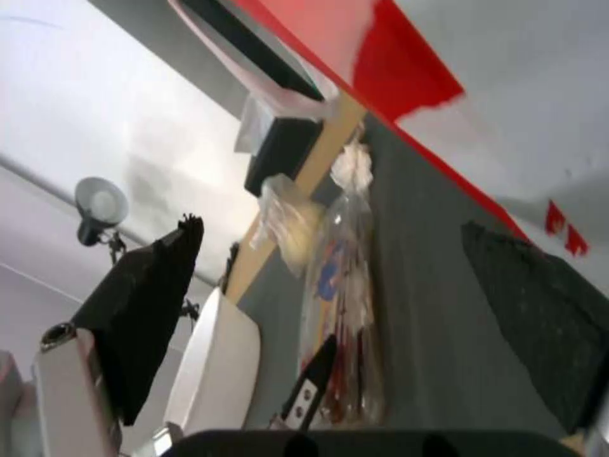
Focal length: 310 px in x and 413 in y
Would you say the surface at 586,383 is behind the surface at 297,310, depth-wise, from the camera's view?
No.

Along the optical axis, what's the offset from the surface at 166,264 to the surface at 450,266? Tell me briefly.
14.9 centimeters, approximately.

How much distance separates the camera from the surface at 528,358? Tell me briefly.
Depth: 8.7 centimeters.

What distance is the surface at 565,182 from the camera at? Tell me briefly.
Roughly 9.7 centimeters from the viewpoint.

From the surface at 166,264, how far is the surface at 565,182? Tell me briefly.
It's about 12.5 centimeters.

